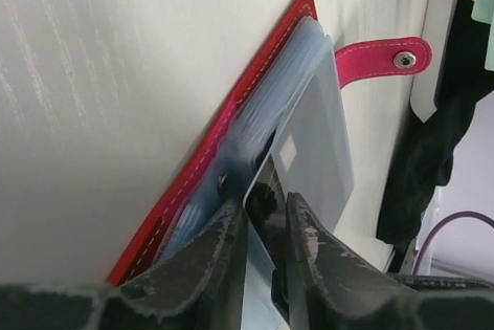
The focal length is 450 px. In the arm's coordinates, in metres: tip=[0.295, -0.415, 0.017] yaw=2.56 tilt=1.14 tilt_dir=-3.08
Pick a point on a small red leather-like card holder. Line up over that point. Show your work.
Small red leather-like card holder: pixel (389, 58)
Where the gripper would land: (262, 200)
Gap right in the image ≈ 0.084 m
Gap up in the image ≈ 0.040 m
Image right, in the arm's axes = (cos(yaw), sin(yaw)) = (cos(2.56), sin(2.56)) = (-0.836, 0.549)
Image up, in the arm's axes = (-sin(yaw), cos(yaw)) = (-0.549, -0.836)
Move = gap right × image right + gap up × image up = 0.084 × (-0.836, 0.549) + 0.040 × (-0.549, -0.836) = (-0.092, 0.013) m
Goal = tip + move = (0.295, -0.415) + (-0.092, 0.013) = (0.203, -0.402) m
Length of the move = √((-0.092)² + 0.013²) = 0.093 m
Lined up before moving (within 0.02 m)? 0.093 ≥ 0.02, so no
